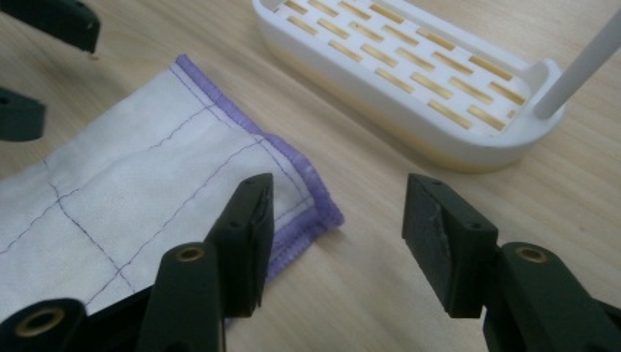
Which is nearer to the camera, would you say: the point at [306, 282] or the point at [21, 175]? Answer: point at [306, 282]
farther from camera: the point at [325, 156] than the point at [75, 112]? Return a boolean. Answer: False
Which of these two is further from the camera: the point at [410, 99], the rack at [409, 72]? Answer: rack at [409, 72]
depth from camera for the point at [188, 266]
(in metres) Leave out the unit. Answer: 0.060
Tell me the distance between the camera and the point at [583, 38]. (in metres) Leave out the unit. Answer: 0.174
